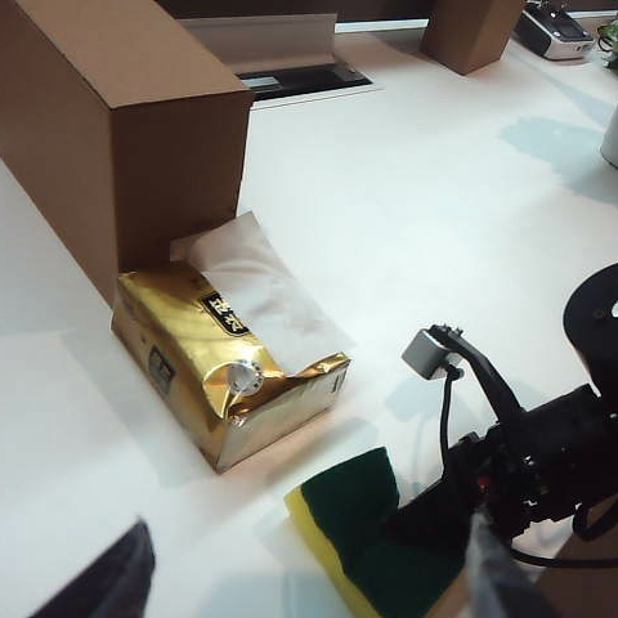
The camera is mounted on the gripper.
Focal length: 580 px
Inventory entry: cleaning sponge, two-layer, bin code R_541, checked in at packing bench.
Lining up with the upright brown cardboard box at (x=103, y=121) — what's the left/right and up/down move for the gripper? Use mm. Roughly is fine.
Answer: Left 136 mm, then up 15 mm
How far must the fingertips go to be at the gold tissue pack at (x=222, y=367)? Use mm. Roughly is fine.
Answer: 270 mm
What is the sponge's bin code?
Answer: The sponge's bin code is R_541.
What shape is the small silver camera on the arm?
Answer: Roughly a small cube
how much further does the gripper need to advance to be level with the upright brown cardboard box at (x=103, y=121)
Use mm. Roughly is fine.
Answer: 263 mm
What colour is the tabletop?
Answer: The tabletop is white.
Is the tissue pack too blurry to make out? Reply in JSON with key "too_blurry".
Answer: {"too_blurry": false}
